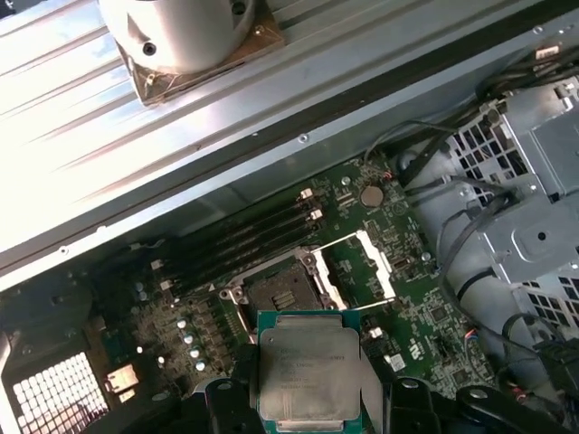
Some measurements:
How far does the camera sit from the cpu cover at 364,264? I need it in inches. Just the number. 13.0
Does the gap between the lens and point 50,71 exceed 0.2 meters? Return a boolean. true
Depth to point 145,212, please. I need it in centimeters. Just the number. 18.6
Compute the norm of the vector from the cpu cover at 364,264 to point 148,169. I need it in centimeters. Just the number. 23.4
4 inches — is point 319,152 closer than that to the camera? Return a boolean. false
